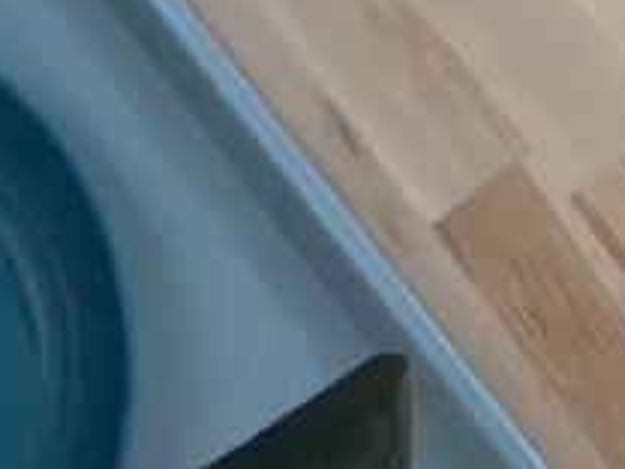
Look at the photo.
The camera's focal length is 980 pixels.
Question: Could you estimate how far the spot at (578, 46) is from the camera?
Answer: 33.7 cm.

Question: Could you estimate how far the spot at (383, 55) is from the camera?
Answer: 35.1 cm.

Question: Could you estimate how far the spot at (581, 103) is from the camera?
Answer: 33.4 cm.

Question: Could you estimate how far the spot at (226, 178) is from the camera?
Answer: 35.4 cm.

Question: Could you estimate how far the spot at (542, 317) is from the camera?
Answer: 32.7 cm.

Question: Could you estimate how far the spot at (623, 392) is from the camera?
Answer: 31.8 cm.

